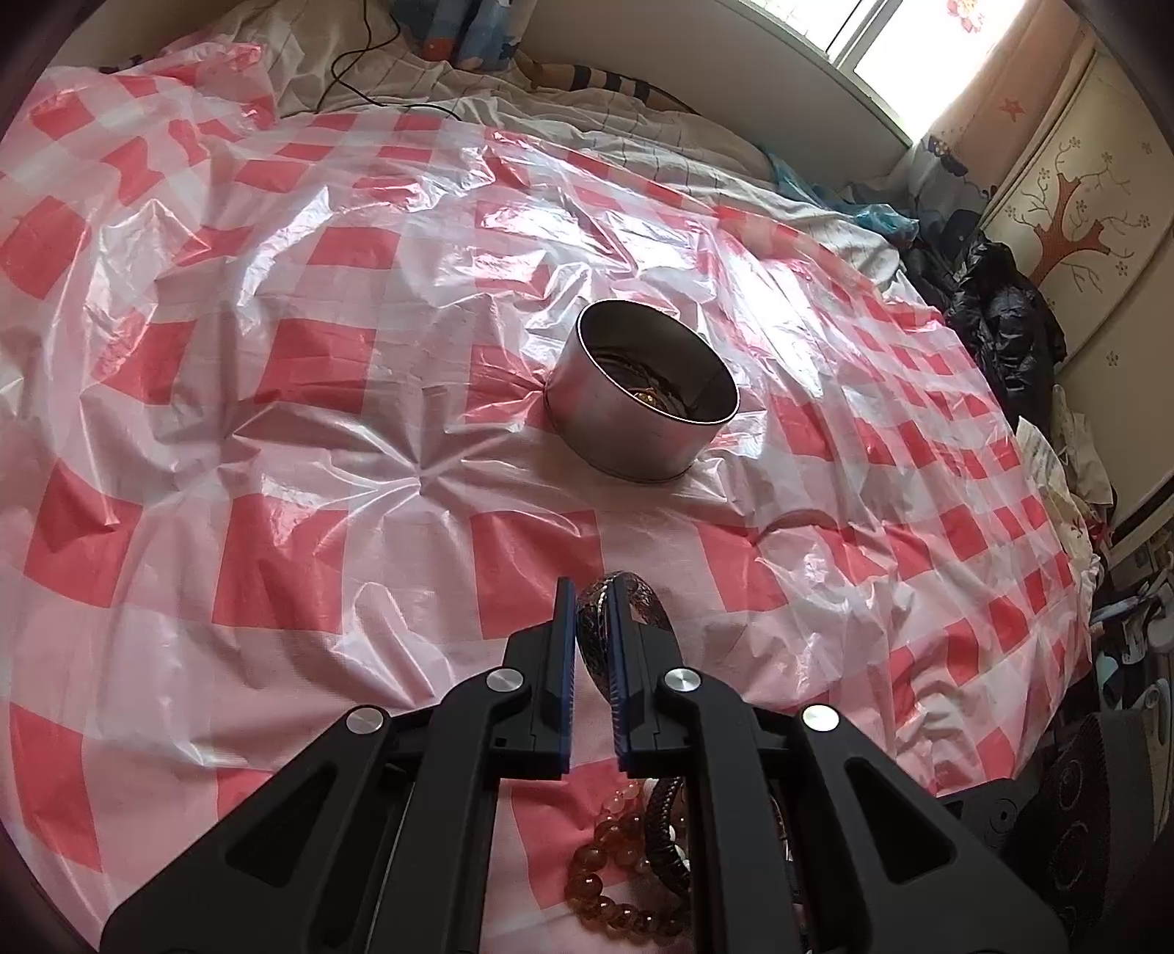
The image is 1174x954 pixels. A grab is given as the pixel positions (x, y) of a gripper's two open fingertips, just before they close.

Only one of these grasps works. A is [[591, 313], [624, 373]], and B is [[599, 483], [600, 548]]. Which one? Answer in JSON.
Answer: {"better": "A", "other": "misses"}

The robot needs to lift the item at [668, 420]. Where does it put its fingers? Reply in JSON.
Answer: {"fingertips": [[682, 414], [728, 437]]}

